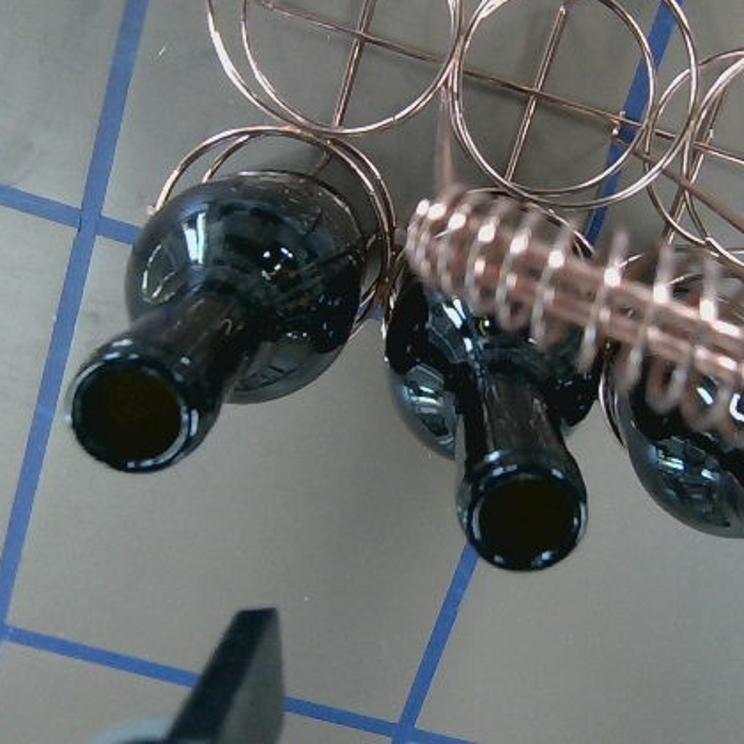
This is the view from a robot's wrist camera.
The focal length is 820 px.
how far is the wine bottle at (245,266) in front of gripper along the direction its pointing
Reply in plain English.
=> It's 2.8 inches.
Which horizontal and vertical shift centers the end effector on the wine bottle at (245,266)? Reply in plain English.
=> 2.8 inches to the left and 2.6 inches up should do it.
